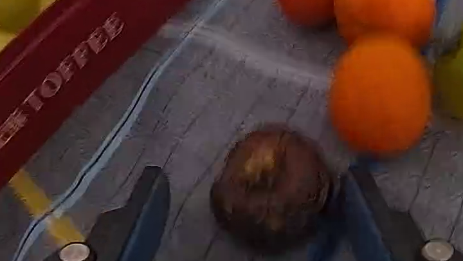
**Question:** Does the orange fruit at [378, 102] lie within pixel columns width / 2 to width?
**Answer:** yes

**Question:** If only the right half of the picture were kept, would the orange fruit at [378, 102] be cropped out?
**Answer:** no

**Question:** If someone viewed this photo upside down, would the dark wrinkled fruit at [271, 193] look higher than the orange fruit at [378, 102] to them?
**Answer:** yes

